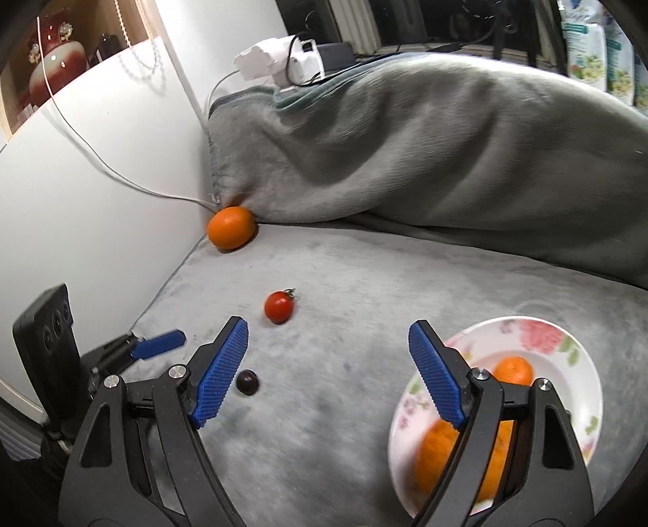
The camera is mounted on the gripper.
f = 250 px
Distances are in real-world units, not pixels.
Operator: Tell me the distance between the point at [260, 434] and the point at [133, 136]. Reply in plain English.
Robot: Estimated: 43.5 cm.
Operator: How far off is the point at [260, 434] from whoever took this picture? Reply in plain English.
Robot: About 17.6 cm.
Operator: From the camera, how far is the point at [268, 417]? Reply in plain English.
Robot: Close to 18.7 cm.
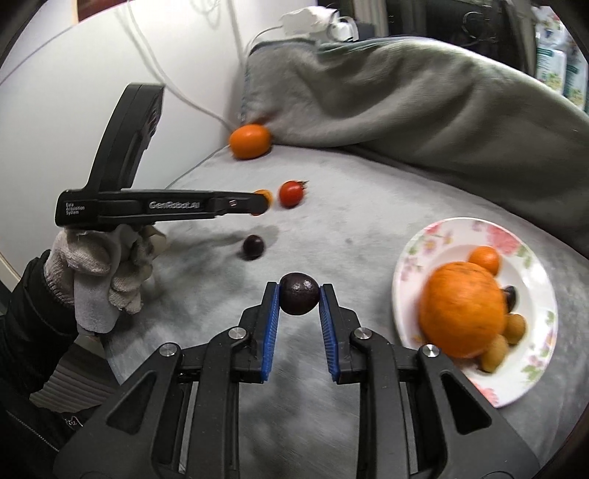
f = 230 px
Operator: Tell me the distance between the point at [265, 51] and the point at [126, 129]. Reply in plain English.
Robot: Estimated: 35.2 cm.
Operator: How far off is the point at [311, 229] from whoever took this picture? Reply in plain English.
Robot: About 24.9 cm.
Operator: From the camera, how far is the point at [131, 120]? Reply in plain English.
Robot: Close to 10.7 cm.
